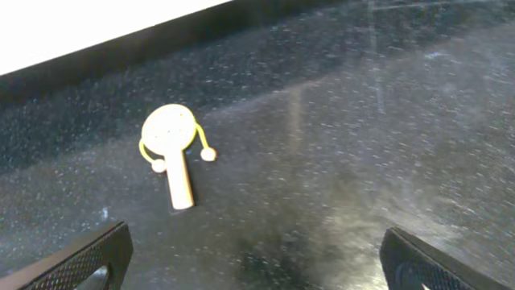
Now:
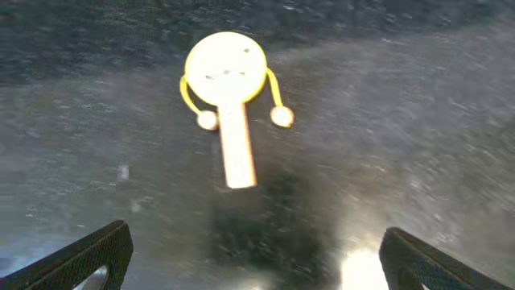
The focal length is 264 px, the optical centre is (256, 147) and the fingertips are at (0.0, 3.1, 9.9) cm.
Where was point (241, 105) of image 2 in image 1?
[180, 151]
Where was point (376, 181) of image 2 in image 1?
[278, 188]
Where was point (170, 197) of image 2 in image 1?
[138, 225]
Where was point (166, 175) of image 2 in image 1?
[134, 210]
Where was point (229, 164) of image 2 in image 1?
[173, 193]
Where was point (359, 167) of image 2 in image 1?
[266, 181]
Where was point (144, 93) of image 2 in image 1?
[115, 155]
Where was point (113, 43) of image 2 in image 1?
[93, 124]
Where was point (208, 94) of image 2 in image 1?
[157, 148]
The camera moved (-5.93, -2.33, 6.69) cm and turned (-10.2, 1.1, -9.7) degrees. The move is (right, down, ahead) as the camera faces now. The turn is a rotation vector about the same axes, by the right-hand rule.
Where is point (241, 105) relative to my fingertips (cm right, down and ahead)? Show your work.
Same point in image 1: (180, 151)
Lens distortion: small
Without the rotation = (180, 151) rotated by (10.2, -1.1, 9.7) degrees = (178, 90)
Parallax in x = 178 − 241 = -63 px
Pixels from centre = 178 − 256 = -78 px
Depth = (focal length × move right − pixels from centre × move ahead) ÷ parallax = (264 × (-5.93) − (-78) × 6.69) ÷ (-63) = (-1565.52 − (-521.82)) ÷ (-63) = -1043.7 ÷ (-63) = 16.6 cm
Right of the camera = (x − centre x) × depth ÷ focal length = (241 − 256) × 16.6 ÷ 264 = -0.9 cm
Down from the camera = (y − centre y) × depth ÷ focal length = (105 − 147) × 16.6 ÷ 264 = -2.6 cm
Offset = (right, down, depth) − fingertips = (-0.9, -2.6, 16.6) − (0.0, 3.1, 9.9) = (-0.9, -5.7, 6.7) cm
Would the fingertips close on that exact spot? no
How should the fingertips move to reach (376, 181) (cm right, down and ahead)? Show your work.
Same point in image 1: (278, 188)
Lens distortion: small
Without the rotation = (278, 188) rotated by (10.2, -1.1, 9.7) degrees = (269, 144)
Parallax in x = 269 − 376 = -107 px
Pixels from centre = 269 − 256 = 13 px
Depth = (focal length × move right − pixels from centre × move ahead) ÷ parallax = (264 × (-5.93) − 13 × 6.69) ÷ (-107) = (-1565.52 − 86.97) ÷ (-107) = -1652.49 ÷ (-107) = 15.4 cm
Right of the camera = (x − centre x) × depth ÷ focal length = (376 − 256) × 15.4 ÷ 264 = 7.0 cm
Down from the camera = (y − centre y) × depth ÷ focal length = (181 − 147) × 15.4 ÷ 264 = 2.0 cm
Offset = (right, down, depth) − fingertips = (7.0, 2.0, 15.4) − (0.0, 3.1, 9.9) = (7.0, -1.1, 5.5) cm
Would the fingertips close on that exact spot? no
